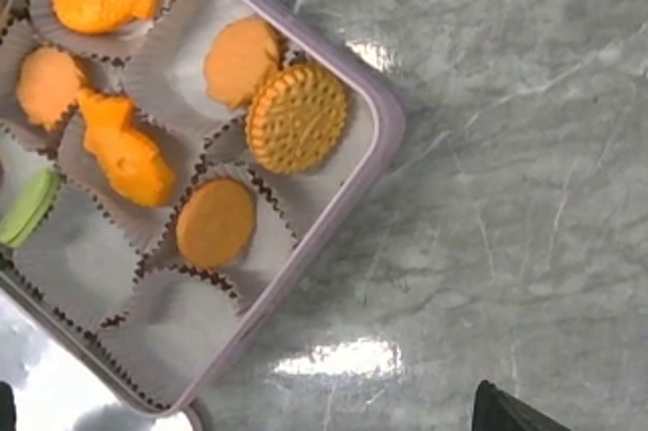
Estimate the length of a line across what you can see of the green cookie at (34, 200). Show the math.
Physical size ≈ 4.6 cm
Opposite edges: (2, 246), (55, 172)
Size in the image = √((55 - 2)² + (246 - 172)²) = 91 px
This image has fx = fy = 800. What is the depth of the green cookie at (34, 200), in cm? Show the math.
Depth = focal length · physical size / size in the image = 800 · 4.6 / 91 = 40.4 cm
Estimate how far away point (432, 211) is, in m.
0.365
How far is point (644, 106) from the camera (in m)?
0.326
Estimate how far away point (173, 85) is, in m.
0.377
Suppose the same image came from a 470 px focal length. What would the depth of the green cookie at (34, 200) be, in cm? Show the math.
Depth = focal length · physical size / size in the image = 470 · 4.6 / 91 = 23.8 cm
